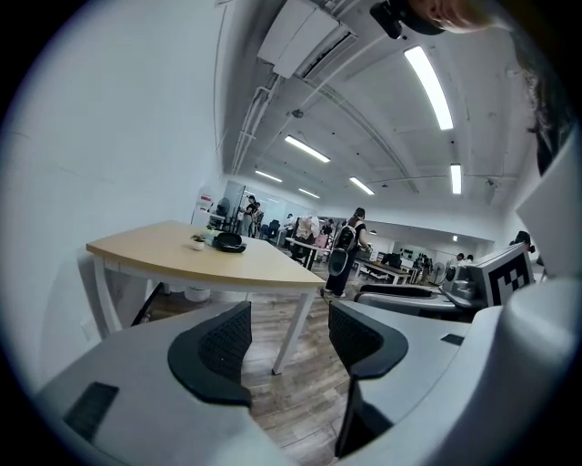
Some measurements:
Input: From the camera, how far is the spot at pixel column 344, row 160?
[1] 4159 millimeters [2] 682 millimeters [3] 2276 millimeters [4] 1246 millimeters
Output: 1
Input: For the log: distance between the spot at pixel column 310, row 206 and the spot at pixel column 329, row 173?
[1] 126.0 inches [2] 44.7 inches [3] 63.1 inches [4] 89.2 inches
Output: 3
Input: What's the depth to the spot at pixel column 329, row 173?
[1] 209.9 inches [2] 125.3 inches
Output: 1
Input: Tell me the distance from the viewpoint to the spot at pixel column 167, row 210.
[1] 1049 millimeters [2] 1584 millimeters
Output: 1
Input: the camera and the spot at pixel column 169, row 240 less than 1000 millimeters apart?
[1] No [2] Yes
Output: 2
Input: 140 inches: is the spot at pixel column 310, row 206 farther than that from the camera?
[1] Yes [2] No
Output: 1
